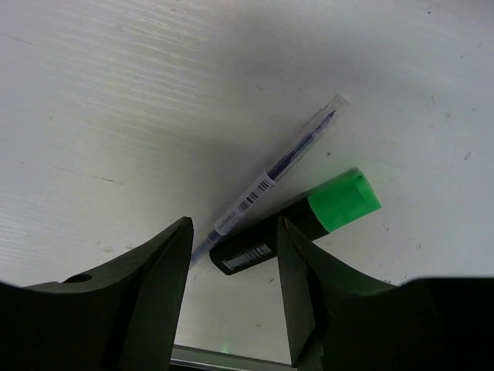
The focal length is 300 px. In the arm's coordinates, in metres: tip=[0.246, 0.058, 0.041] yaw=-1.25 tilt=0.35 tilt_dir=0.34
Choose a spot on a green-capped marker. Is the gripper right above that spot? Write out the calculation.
Green-capped marker: at (309, 220)
Going straight down, the gripper lands at: (236, 191)
Offset right in the image ~ 0.041 m
Offset up in the image ~ -0.010 m
Image right, in the arm's axes = (cos(yaw), sin(yaw)) = (cos(-1.25), sin(-1.25)) = (0.315, -0.949)
Image up, in the arm's axes = (-sin(yaw), cos(yaw)) = (0.949, 0.315)
Move = offset right * image right + offset up * image up = 0.041 * (0.315, -0.949) + (-0.010) * (0.949, 0.315) = (0.003, -0.042) m
Target = tip + move = (0.246, 0.058) + (0.003, -0.042) = (0.249, 0.016) m
Length of the move = sqrt(0.003**2 + (-0.042)**2) = 0.042 m
Lined up (within 0.02 m)? 0.042 >= 0.02, so no
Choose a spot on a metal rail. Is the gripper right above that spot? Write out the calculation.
Metal rail: at (224, 357)
Going straight down, the gripper lands at: (236, 191)
Offset right in the image ~ -0.014 m
Offset up in the image ~ -0.183 m
Image right, in the arm's axes = (cos(yaw), sin(yaw)) = (cos(-1.25), sin(-1.25)) = (0.315, -0.949)
Image up, in the arm's axes = (-sin(yaw), cos(yaw)) = (0.949, 0.315)
Move = offset right * image right + offset up * image up = -0.014 * (0.315, -0.949) + (-0.183) * (0.949, 0.315) = (-0.178, -0.044) m
Target = tip + move = (0.246, 0.058) + (-0.178, -0.044) = (0.068, 0.014) m
Length of the move = sqrt((-0.178)**2 + (-0.044)**2) = 0.183 m
Lined up (within 0.02 m)? 0.183 >= 0.02, so no
